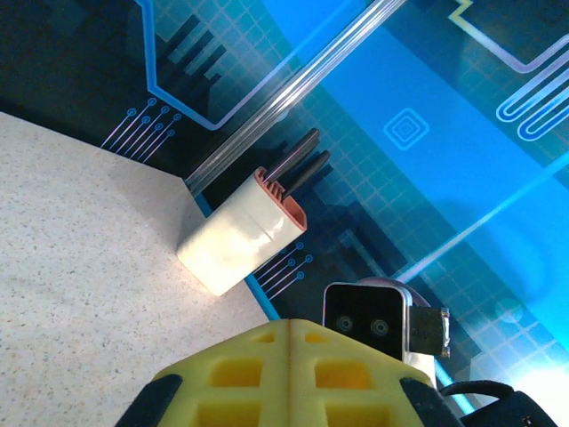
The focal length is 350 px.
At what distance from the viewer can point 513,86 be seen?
26.66 inches

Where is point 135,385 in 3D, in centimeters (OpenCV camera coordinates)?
(-16.1, 18.6, 37.0)

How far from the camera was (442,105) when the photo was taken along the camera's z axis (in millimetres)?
723

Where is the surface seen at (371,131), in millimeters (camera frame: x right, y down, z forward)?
(194, -183, 773)

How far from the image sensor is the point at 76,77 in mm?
546

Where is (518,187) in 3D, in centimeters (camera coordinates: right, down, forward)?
(44.5, -4.9, 65.1)

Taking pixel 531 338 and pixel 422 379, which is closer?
pixel 422 379

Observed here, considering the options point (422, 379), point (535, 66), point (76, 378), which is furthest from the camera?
point (535, 66)

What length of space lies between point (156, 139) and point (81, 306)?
448 mm

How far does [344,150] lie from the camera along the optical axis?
790 millimetres

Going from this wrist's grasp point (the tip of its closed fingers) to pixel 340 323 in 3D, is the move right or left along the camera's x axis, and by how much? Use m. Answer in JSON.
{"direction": "right", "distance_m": 0.028}

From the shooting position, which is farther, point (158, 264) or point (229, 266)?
point (229, 266)

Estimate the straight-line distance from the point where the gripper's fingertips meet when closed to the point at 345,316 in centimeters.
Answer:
9.6

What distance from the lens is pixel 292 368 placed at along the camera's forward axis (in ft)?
0.21

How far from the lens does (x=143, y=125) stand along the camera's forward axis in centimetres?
69.7

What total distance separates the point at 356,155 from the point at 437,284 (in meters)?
0.32

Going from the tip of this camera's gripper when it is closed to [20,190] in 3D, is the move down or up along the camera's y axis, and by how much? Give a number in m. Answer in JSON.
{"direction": "up", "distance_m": 0.062}

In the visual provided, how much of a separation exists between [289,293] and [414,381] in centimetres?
74.6

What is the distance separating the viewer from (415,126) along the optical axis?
0.74 m

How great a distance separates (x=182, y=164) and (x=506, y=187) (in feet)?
2.32

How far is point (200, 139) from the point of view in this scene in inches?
32.39

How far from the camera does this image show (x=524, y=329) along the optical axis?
61.3cm

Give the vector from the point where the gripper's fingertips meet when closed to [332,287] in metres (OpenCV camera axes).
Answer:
(0.025, 0.006, 0.096)

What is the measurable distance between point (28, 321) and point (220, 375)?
35.1 cm

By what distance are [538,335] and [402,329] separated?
60.9 cm

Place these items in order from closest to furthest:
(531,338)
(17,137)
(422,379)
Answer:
1. (422,379)
2. (17,137)
3. (531,338)

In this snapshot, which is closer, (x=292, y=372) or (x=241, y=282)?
(x=292, y=372)
